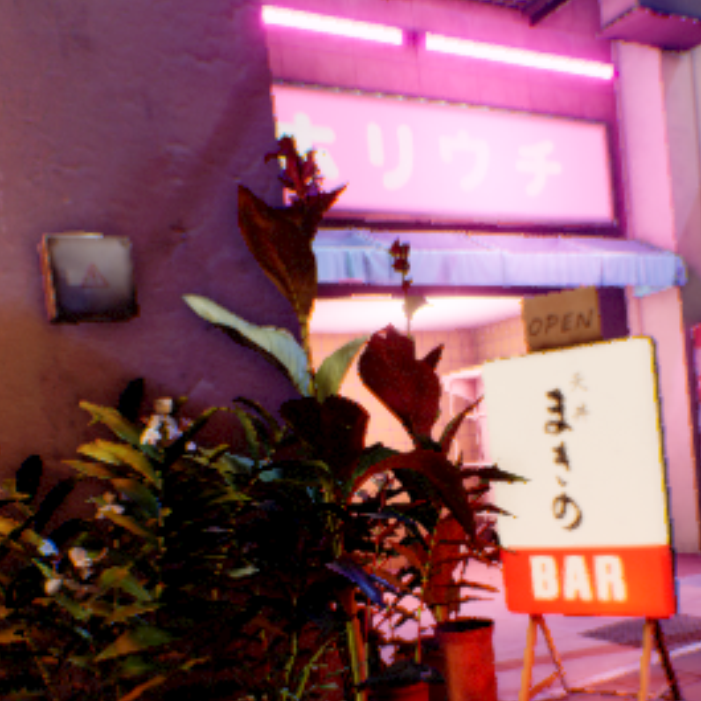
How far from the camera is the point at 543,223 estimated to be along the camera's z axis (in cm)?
762

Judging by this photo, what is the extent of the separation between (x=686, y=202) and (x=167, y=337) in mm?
5874

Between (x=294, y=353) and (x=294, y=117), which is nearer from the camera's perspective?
(x=294, y=353)

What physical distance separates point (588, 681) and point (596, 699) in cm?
31

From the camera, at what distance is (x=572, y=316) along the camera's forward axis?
12.3ft

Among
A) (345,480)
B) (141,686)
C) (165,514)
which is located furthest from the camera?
(345,480)

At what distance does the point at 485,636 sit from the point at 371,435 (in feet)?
17.1

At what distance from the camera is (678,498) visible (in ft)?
25.2

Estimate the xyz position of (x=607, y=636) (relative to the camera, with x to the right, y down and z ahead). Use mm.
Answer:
(1616, 1797, 4987)

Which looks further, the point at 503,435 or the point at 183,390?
the point at 503,435

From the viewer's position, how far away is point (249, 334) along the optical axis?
362 centimetres

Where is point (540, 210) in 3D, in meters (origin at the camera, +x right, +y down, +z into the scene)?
(1.69, -1.16, 7.63)

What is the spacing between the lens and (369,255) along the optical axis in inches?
242

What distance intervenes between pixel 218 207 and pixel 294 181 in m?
0.57

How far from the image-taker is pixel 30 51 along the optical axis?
3588 millimetres

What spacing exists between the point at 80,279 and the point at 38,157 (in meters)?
0.53

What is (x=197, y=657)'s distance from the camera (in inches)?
121

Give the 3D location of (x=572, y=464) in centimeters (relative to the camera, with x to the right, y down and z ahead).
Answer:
(99, 52, 366)

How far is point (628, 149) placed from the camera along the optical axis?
825 centimetres

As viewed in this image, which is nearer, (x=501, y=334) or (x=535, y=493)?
(x=535, y=493)

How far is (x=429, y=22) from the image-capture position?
7.50 meters

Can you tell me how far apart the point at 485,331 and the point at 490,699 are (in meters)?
6.08

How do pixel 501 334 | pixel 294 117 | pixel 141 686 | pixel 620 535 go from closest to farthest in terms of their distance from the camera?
pixel 141 686 < pixel 620 535 < pixel 294 117 < pixel 501 334
